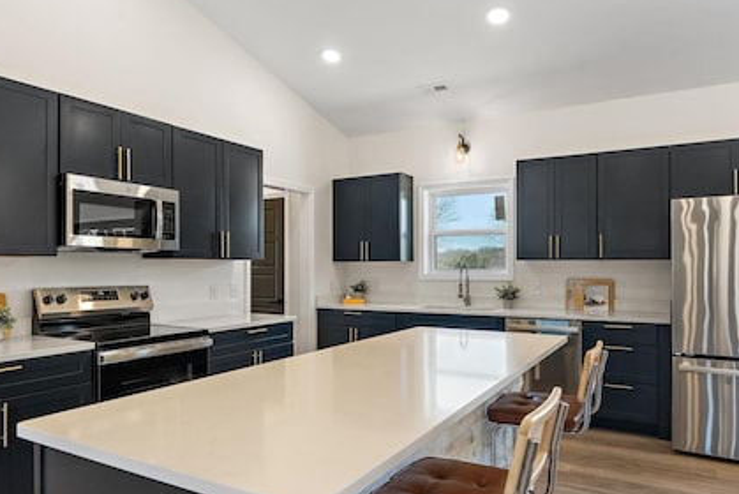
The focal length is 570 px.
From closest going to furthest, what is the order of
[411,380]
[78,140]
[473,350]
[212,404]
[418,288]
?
[212,404]
[411,380]
[473,350]
[78,140]
[418,288]

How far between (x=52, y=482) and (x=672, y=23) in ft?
13.6

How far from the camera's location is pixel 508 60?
14.5 feet

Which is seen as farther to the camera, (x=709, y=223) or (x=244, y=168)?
(x=244, y=168)

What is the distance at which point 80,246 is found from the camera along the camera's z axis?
3119 millimetres

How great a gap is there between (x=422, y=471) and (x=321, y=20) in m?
3.41

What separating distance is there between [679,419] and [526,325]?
126cm

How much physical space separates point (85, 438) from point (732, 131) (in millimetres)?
4809

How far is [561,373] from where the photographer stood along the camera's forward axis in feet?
14.5

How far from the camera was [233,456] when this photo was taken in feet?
3.71

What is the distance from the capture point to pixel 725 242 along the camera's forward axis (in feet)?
12.0

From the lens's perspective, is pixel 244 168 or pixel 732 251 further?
pixel 244 168

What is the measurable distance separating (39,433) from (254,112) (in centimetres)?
394

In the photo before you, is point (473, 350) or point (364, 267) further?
point (364, 267)

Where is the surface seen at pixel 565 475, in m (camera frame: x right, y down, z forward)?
(1.19, 1.39, 3.35)

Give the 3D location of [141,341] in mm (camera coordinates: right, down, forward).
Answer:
(-1282, 538, 3186)

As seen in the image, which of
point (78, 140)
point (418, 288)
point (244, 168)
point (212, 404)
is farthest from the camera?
point (418, 288)

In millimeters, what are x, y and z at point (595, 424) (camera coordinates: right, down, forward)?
(1798, 1416, 4428)

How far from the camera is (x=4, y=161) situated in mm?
2870

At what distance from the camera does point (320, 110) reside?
5649mm

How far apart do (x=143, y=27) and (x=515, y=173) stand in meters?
3.19

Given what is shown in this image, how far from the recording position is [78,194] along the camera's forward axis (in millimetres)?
3137

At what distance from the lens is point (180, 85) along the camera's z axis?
424 centimetres
